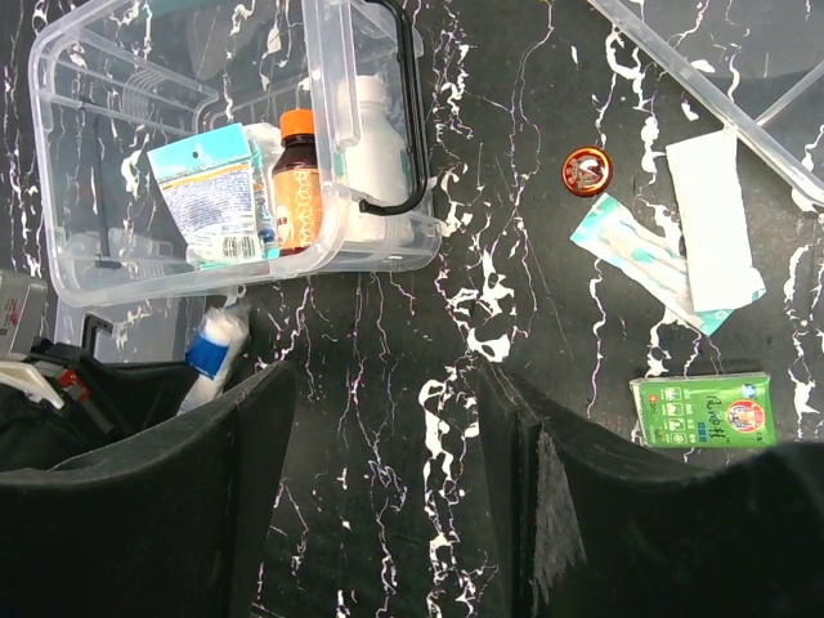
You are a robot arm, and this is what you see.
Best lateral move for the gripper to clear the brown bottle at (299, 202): right.
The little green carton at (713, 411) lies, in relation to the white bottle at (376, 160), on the right side of it in the image.
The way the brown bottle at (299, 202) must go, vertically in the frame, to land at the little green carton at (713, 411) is down.
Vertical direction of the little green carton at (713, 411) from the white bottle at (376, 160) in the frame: down
